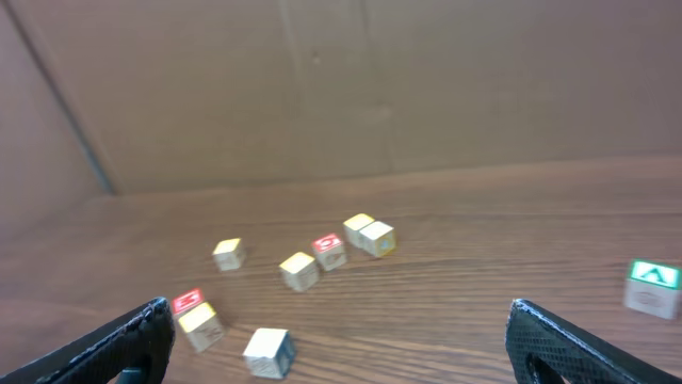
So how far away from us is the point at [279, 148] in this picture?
28.0 in from the camera.

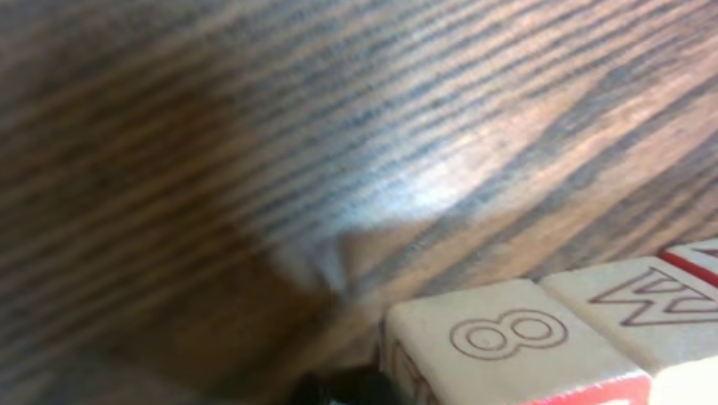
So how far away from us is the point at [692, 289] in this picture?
3.7 in from the camera.

